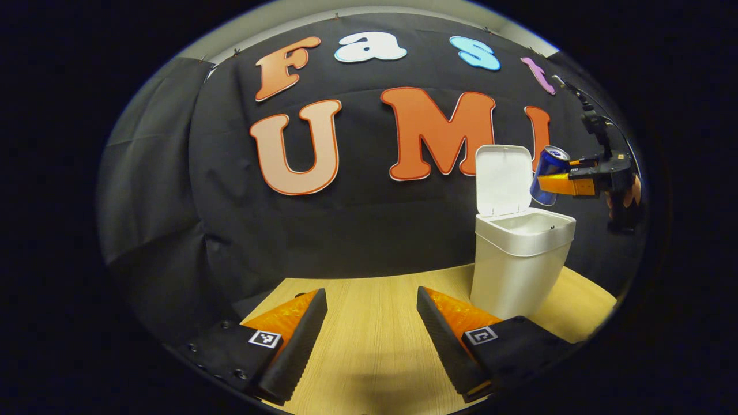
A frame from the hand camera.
Q: Depth reading at the point at (322, 149), in millimetres?
A: 478 mm
Q: need distance the point at (322, 149) to the point at (406, 338)
(in millimetres)
A: 601 mm
Q: What's farther from the viewpoint: the point at (297, 310) or the point at (501, 159)?
A: the point at (501, 159)
Q: Given the point at (399, 116) and the point at (406, 338), return the one closer to the camera.
A: the point at (406, 338)
Q: How far is the point at (305, 90) from where the picture was taken, in millimetres?
A: 417 mm
